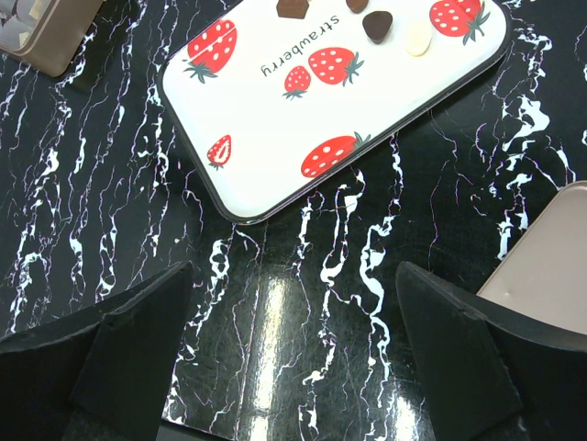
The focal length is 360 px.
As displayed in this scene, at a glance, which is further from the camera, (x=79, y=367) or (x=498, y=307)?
(x=498, y=307)

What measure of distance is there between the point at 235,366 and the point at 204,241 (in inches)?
5.58

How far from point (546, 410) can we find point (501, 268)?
29.1cm

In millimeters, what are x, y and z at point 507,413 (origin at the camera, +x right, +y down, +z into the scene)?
(42, 38, 71)

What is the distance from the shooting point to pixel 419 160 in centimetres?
36.0

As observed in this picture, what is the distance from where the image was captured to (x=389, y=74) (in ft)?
1.255

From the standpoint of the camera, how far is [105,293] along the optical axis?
446 mm

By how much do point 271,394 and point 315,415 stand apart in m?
0.048

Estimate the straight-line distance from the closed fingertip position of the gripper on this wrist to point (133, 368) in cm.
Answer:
7.1

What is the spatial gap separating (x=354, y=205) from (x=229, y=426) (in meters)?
0.262

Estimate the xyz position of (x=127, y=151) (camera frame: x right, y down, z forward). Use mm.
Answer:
(-226, -98, 478)

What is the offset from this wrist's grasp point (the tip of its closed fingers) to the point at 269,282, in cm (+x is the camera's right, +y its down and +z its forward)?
(-2.8, 4.2, 23.5)

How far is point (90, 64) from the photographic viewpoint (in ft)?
1.747

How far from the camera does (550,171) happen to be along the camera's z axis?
0.323m

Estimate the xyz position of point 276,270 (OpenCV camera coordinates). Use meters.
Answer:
(-0.022, 0.049, 0.384)

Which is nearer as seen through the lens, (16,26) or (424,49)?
(424,49)

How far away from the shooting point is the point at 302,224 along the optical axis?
15.15 inches

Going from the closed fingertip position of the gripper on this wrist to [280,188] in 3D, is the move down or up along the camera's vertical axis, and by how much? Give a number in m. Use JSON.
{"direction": "up", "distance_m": 0.058}

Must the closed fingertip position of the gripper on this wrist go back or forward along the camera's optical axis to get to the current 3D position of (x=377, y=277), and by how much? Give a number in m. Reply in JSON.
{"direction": "forward", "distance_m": 0.202}

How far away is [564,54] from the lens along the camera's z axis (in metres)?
0.338

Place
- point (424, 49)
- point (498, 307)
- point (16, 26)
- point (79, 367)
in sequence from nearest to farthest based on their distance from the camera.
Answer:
1. point (79, 367)
2. point (498, 307)
3. point (424, 49)
4. point (16, 26)

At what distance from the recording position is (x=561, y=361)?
2.20 inches

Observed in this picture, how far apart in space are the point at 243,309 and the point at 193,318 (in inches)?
2.43

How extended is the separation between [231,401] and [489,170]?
0.345 m

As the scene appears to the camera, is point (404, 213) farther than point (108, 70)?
No

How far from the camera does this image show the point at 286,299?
0.374 metres

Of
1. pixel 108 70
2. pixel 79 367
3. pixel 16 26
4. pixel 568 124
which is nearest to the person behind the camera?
pixel 79 367
